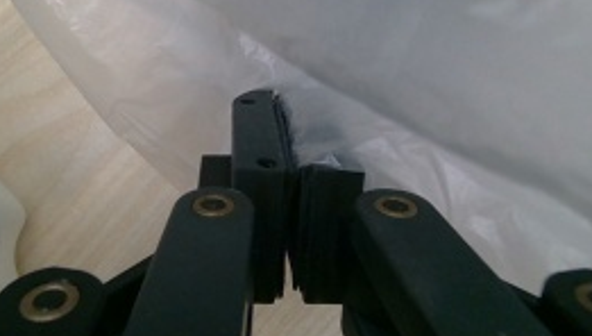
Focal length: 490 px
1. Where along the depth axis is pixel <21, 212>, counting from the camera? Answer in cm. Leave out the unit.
14.2
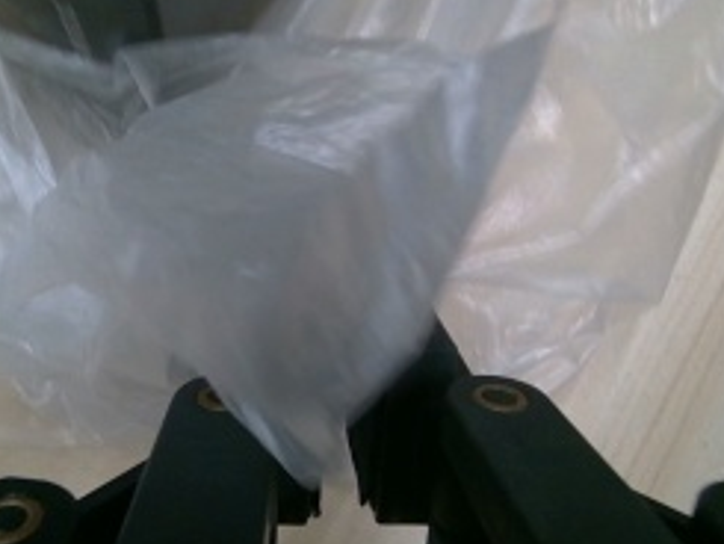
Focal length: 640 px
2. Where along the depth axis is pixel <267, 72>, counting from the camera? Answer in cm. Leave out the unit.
11.0
